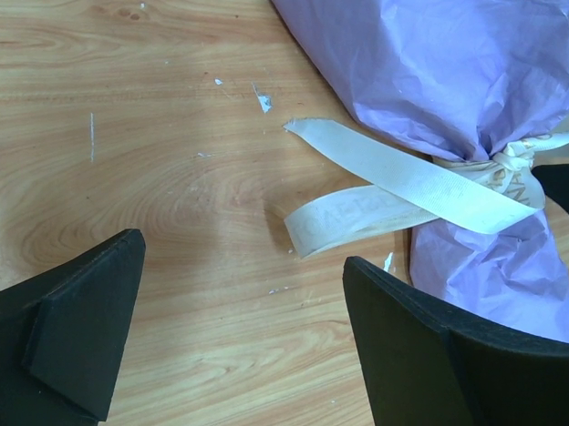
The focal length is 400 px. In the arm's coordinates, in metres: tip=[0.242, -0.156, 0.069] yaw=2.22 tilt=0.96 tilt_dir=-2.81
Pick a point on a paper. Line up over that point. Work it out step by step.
Paper: at (453, 66)
Where the gripper would land: (192, 248)
Gap right in the picture ≈ 0.116 m
Gap up in the picture ≈ 0.093 m
Picture right, in the arm's axes = (cos(yaw), sin(yaw)) = (cos(2.22), sin(2.22)) = (-0.605, 0.797)
Picture up, in the arm's axes = (-sin(yaw), cos(yaw)) = (-0.797, -0.605)
Move = gap right × picture right + gap up × picture up = 0.116 × (-0.605, 0.797) + 0.093 × (-0.797, -0.605) = (-0.144, 0.036) m
Target = tip + move = (0.242, -0.156) + (-0.144, 0.036) = (0.098, -0.120) m
Distance to move = √((-0.144)² + 0.036²) = 0.148 m
Lined up to begin with (within 0.02 m)? 0.148 ≥ 0.02, so no
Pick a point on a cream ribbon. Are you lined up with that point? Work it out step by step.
Cream ribbon: at (481, 194)
Where the gripper would land: (192, 248)
Gap right in the picture ≈ 0.144 m
Gap up in the picture ≈ 0.030 m
Picture right, in the arm's axes = (cos(yaw), sin(yaw)) = (cos(2.22), sin(2.22)) = (-0.605, 0.797)
Picture up, in the arm's axes = (-sin(yaw), cos(yaw)) = (-0.797, -0.605)
Move = gap right × picture right + gap up × picture up = 0.144 × (-0.605, 0.797) + 0.030 × (-0.797, -0.605) = (-0.111, 0.097) m
Target = tip + move = (0.242, -0.156) + (-0.111, 0.097) = (0.131, -0.059) m
Distance to move = √((-0.111)² + 0.097²) = 0.147 m
Lined up (within 0.02 m)? 0.147 ≥ 0.02, so no
